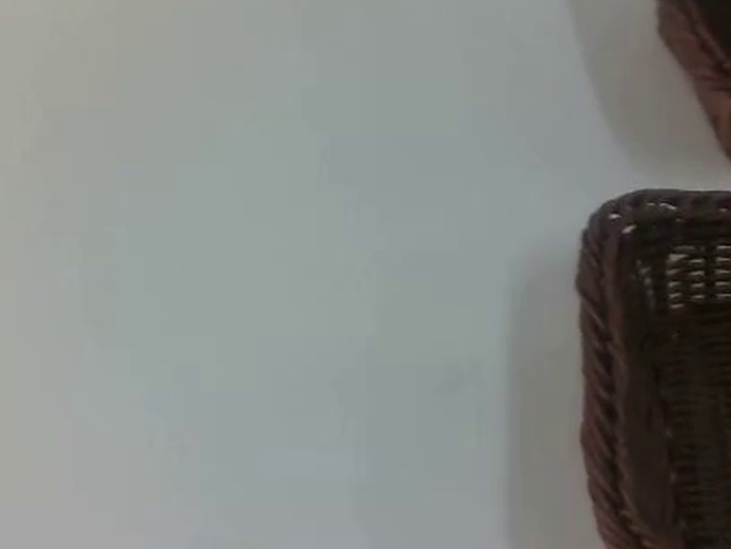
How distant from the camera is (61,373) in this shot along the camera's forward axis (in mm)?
494

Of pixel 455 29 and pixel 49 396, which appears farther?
pixel 455 29

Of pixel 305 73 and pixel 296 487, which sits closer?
pixel 296 487

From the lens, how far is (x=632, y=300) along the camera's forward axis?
0.47m

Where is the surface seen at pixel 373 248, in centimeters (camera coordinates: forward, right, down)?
(54.6, 0.4, -1.3)

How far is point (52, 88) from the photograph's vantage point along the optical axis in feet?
2.08

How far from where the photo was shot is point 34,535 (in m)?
0.44

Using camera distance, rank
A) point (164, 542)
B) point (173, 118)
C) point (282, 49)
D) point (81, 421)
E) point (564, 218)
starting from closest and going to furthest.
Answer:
point (164, 542)
point (81, 421)
point (564, 218)
point (173, 118)
point (282, 49)

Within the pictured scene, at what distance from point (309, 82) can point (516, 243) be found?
168mm

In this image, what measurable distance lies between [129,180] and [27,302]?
3.69 inches

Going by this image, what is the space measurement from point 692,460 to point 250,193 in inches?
10.14

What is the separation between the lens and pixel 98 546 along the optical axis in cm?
43.4

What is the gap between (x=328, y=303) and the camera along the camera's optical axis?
521 millimetres

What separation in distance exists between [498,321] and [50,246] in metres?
0.23

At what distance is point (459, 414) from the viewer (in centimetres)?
47.7

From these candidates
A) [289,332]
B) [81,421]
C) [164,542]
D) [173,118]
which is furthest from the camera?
[173,118]

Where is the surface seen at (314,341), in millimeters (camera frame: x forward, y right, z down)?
(505, -23, 31)

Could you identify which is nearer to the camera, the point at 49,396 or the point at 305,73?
the point at 49,396

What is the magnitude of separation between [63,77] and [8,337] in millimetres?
198

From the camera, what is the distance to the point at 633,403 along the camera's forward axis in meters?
0.43

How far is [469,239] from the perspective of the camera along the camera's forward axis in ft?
1.80

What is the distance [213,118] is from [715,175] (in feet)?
0.88

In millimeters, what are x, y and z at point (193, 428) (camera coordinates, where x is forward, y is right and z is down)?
(472, -75, 68)
